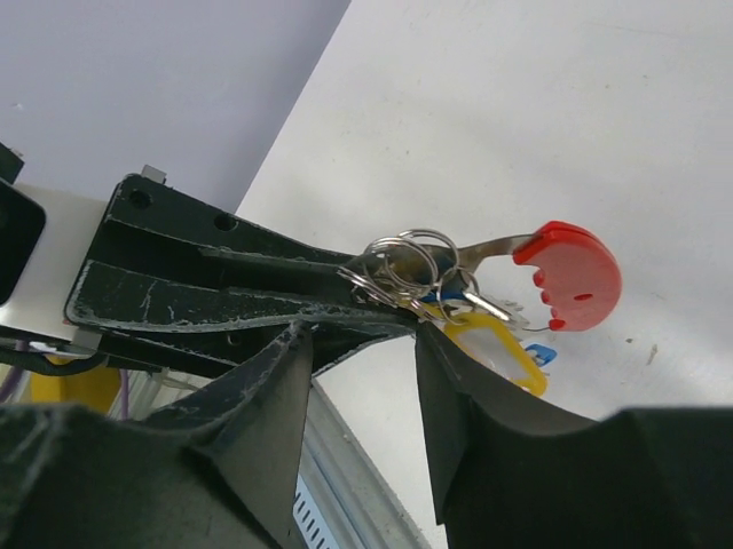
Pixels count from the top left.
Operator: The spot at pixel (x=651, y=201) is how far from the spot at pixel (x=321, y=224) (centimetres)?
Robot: About 37.6 cm.
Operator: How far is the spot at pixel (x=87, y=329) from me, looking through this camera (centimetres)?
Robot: About 16.9 cm.
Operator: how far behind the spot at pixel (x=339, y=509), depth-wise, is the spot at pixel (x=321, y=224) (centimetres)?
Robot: About 13.7 cm.
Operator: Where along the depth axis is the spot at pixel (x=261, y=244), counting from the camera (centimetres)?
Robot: About 17.1 cm.
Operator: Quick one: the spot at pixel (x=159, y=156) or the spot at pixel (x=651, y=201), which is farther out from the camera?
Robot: The spot at pixel (x=159, y=156).
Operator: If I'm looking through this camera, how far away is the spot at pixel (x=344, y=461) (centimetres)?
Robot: About 46.2 cm.
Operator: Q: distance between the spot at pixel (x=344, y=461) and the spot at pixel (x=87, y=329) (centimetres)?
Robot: About 34.9 cm.
